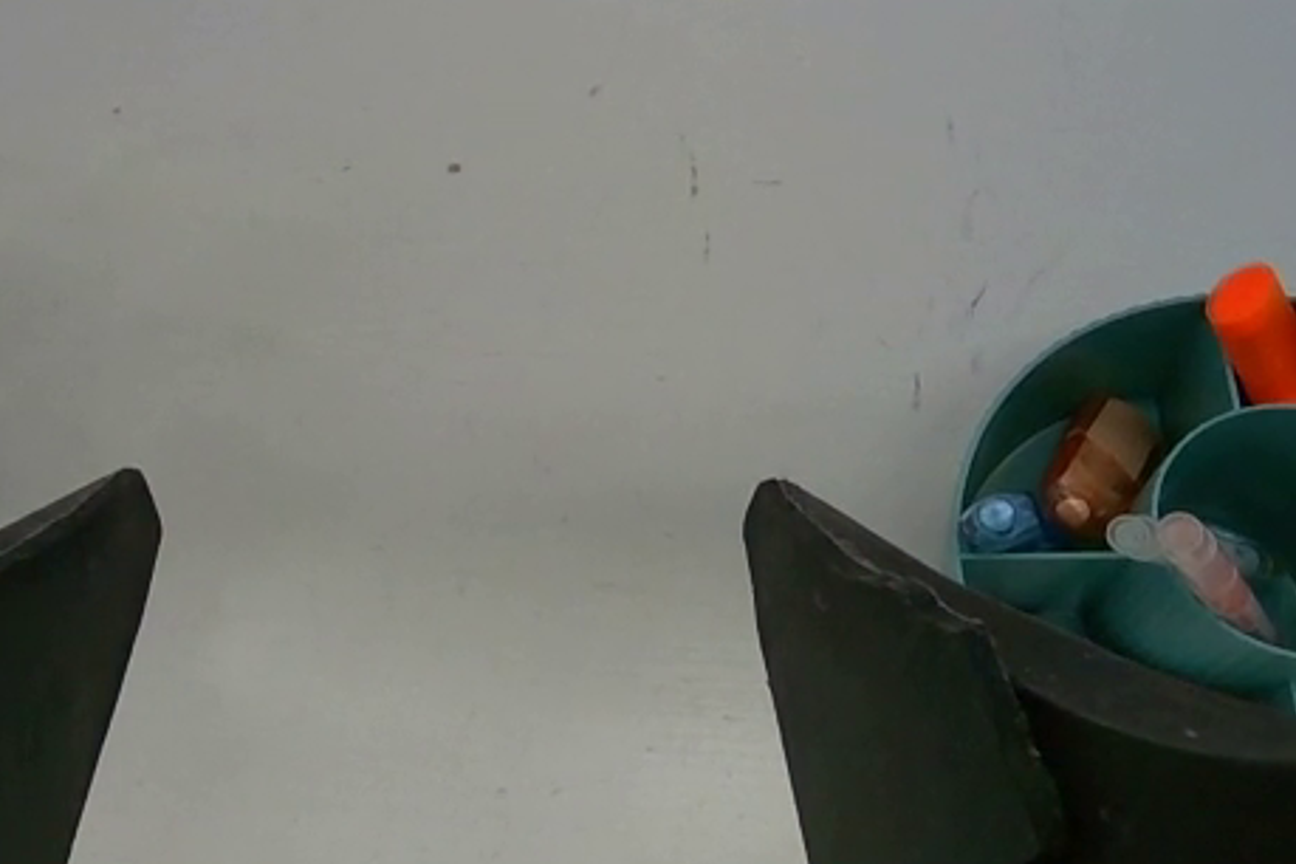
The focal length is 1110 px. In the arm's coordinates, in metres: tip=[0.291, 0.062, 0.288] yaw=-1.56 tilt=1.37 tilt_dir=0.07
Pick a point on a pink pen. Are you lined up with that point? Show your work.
Pink pen: at (1187, 540)
Where the gripper would land if lowered straight down: (704, 774)
Offset right in the image: about 0.118 m
Offset up in the image: about 0.019 m
Image right, in the arm's axes = (cos(yaw), sin(yaw)) = (cos(-1.56), sin(-1.56)) = (0.011, -1.000)
Image up, in the arm's axes = (-sin(yaw), cos(yaw)) = (1.000, 0.011)
Move = offset right * image right + offset up * image up = 0.118 * (0.011, -1.000) + 0.019 * (1.000, 0.011) = (0.020, -0.118) m
Target = tip + move = (0.291, 0.062) + (0.020, -0.118) = (0.311, -0.056) m
Length of the move = sqrt(0.020^2 + (-0.118)^2) = 0.120 m
Lined up (within 0.02 m)? 0.120 >= 0.02, so no
